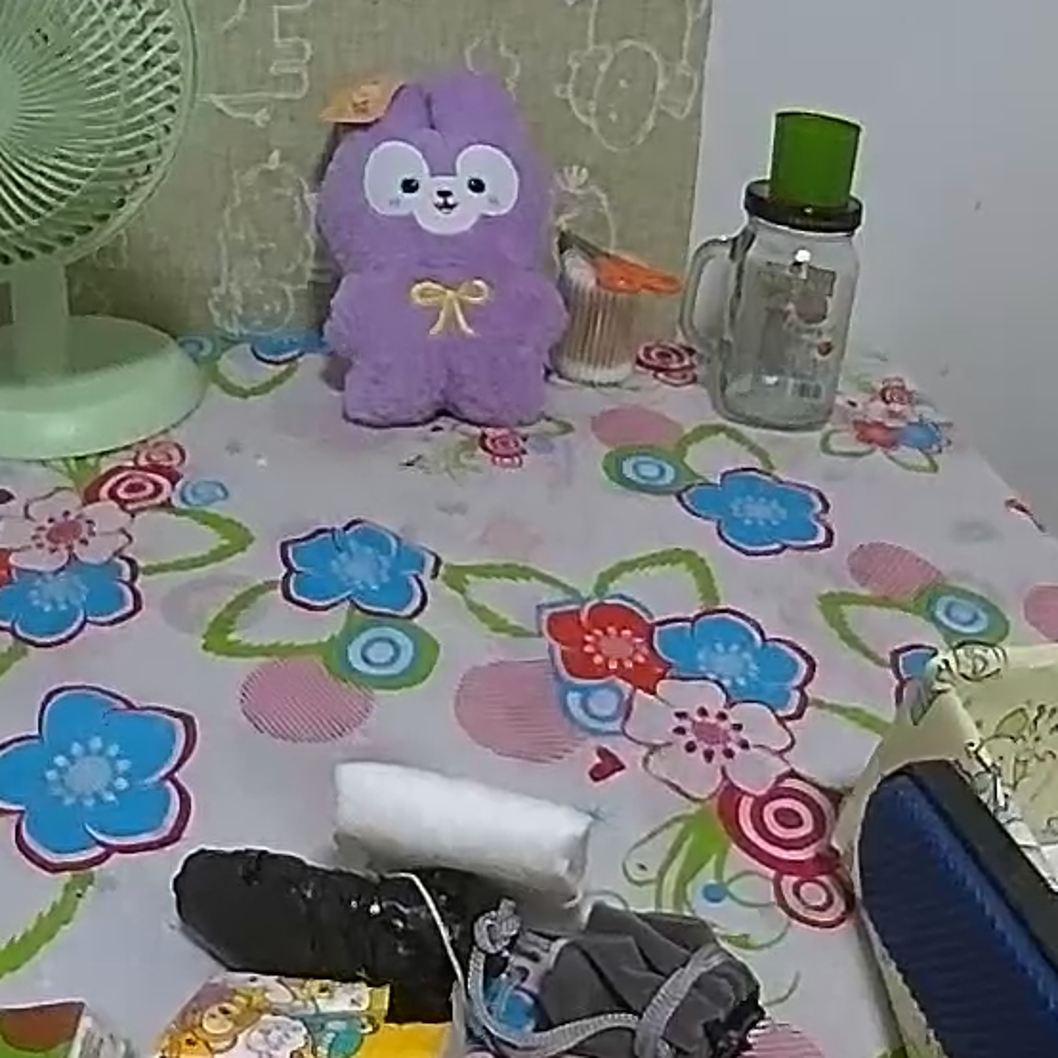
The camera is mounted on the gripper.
For an observer way out past the purple plush toy and the grey drawstring pouch, facing the camera, which would be the foreground object, the purple plush toy or the grey drawstring pouch?
Answer: the purple plush toy
Which direction word would guide someone correctly about where the grey drawstring pouch is relative to the purple plush toy, right or left?
Answer: right
With pixel rows counted downward from the top edge, which has the larger row number, the purple plush toy or the grey drawstring pouch?
Answer: the grey drawstring pouch
If the grey drawstring pouch is tapped gently on its left side as the camera sees it, so it shifts a bit, are the purple plush toy and the grey drawstring pouch further apart or closer together afterwards?
Answer: further apart
